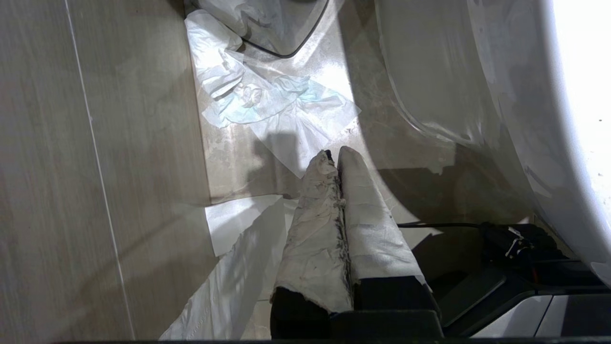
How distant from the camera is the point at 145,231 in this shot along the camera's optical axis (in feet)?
1.27

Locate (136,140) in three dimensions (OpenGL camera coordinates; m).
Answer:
(-0.208, 0.043, -0.379)

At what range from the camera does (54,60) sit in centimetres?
26.6

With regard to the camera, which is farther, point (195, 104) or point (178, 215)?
point (195, 104)

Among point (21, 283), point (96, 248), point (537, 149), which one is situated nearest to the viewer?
point (537, 149)

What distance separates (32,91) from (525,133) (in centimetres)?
35.8

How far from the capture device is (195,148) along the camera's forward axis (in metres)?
0.56

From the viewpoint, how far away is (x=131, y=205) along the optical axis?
0.36 metres

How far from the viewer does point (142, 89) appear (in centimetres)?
39.9

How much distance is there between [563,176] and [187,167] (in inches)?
19.40

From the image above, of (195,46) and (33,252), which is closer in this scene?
(33,252)

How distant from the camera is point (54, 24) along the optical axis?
26.9 cm

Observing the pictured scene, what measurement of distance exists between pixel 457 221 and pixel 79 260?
61.4cm

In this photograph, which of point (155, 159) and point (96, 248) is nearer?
point (96, 248)

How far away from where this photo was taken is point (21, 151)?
0.23 m

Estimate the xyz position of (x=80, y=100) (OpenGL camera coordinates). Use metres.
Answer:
(-0.214, 0.072, -0.293)

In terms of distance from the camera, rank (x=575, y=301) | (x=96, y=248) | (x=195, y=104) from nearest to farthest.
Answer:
(x=96, y=248)
(x=575, y=301)
(x=195, y=104)

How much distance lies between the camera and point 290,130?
1.983ft

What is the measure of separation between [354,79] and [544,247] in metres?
0.41

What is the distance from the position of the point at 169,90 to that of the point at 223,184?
0.674 feet

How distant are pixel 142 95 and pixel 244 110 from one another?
21.1 centimetres

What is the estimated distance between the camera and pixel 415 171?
2.010ft

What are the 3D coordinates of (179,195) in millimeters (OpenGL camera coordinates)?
(-197, -31, -486)
